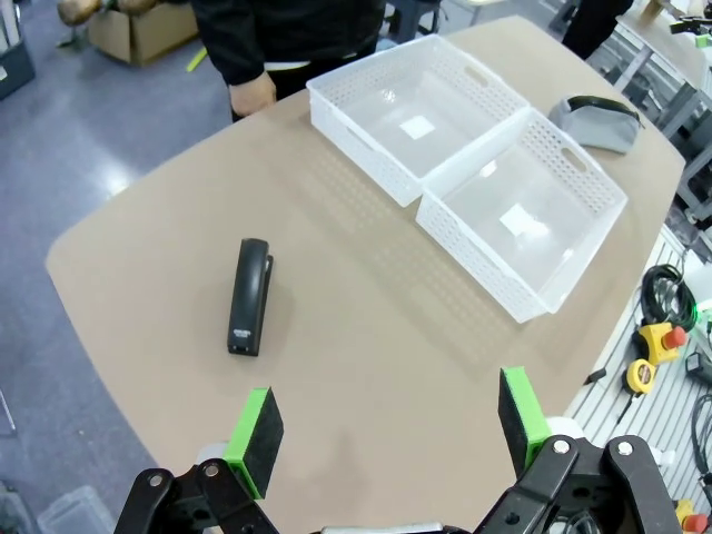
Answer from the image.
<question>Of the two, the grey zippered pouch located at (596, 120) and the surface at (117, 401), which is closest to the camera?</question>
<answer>The surface at (117, 401).</answer>
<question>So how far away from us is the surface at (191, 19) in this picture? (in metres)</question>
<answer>About 1.787 m.</answer>
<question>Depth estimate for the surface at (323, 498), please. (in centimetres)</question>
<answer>About 36.6 cm.</answer>
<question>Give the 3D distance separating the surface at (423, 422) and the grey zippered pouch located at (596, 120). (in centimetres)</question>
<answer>About 62.3 cm.</answer>
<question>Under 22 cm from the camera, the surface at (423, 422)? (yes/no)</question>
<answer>No.</answer>
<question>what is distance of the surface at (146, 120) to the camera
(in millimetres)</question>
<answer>About 1669 mm.</answer>
